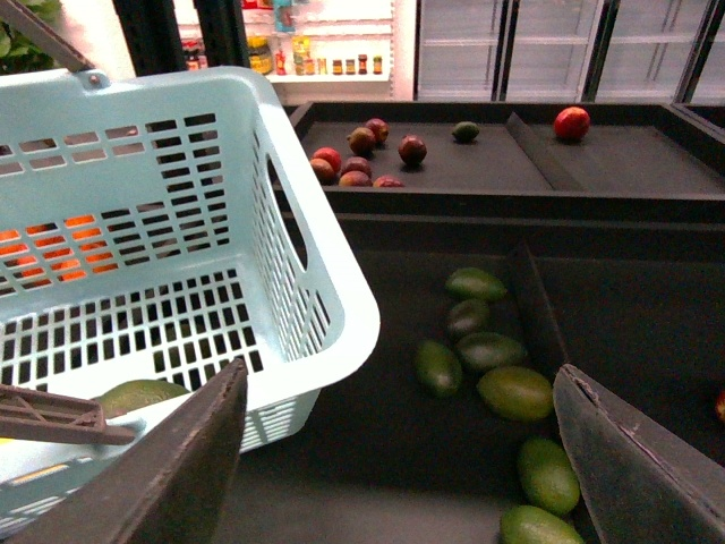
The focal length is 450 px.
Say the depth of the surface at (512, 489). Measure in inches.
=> 19.4 in.
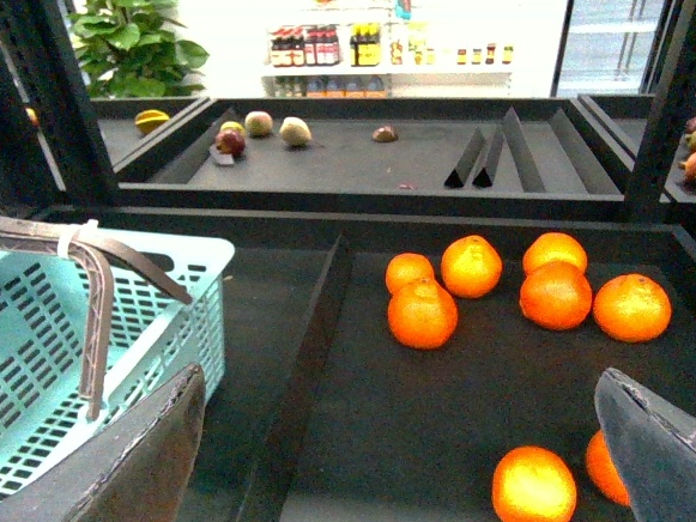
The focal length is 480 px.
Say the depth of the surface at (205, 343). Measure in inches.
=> 22.0 in.
